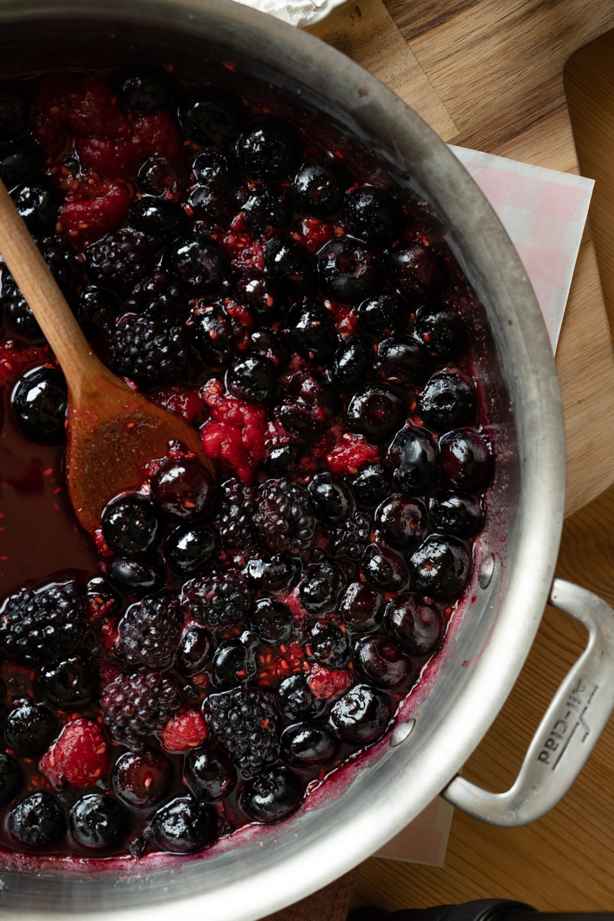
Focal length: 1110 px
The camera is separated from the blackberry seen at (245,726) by 0.29 m.
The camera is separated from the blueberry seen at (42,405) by 0.29 m.
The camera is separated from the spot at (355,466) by 0.30 m.
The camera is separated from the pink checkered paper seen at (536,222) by 0.32 m.
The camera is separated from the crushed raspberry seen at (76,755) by 0.29 m.
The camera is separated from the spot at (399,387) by 0.30 m.
